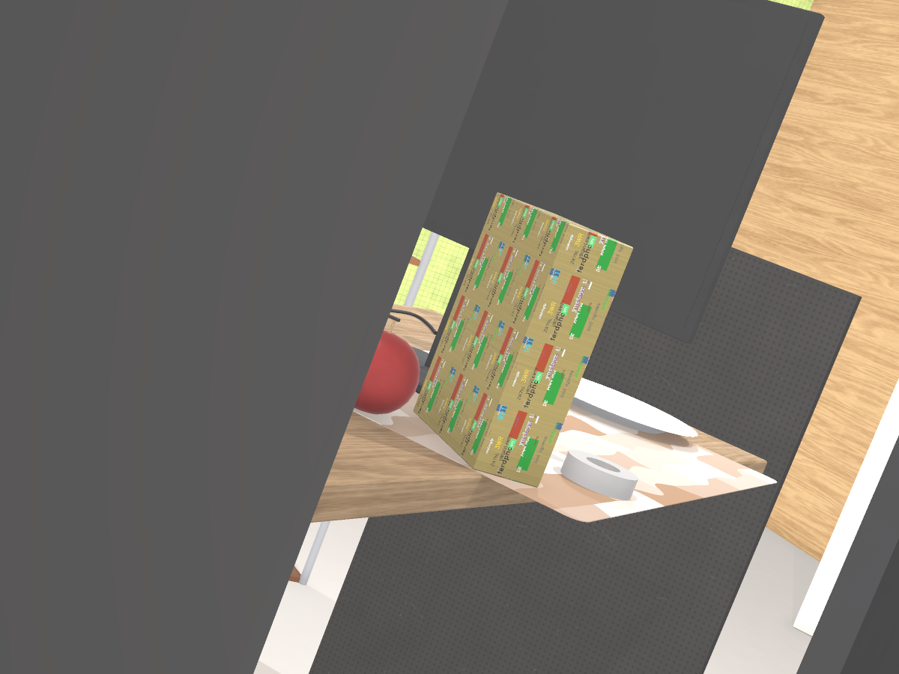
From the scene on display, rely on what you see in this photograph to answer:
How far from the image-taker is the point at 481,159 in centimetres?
147.4

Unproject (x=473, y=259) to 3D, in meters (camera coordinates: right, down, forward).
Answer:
(0.021, -0.067, 1.262)

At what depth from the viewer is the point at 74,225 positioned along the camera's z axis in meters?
1.000

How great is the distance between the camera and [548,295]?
1127mm

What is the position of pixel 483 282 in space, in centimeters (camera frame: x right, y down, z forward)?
(2.9, -4.6, 122.9)

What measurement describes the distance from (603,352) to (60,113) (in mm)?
1165

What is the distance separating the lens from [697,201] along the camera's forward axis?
4.323ft

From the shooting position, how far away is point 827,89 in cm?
558.5

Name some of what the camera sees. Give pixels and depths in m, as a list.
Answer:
- box [520,338]: 1.134 m
- plate [627,410]: 1.796 m

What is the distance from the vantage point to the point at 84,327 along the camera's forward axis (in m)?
0.990

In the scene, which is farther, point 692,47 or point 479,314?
point 692,47

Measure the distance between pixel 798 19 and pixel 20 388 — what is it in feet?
2.406

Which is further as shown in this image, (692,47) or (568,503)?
(692,47)

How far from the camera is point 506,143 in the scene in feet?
4.781

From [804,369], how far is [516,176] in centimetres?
65.6

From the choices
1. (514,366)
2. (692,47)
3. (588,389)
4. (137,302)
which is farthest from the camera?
(588,389)

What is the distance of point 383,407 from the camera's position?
3.874 feet

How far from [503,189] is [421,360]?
20.4 cm
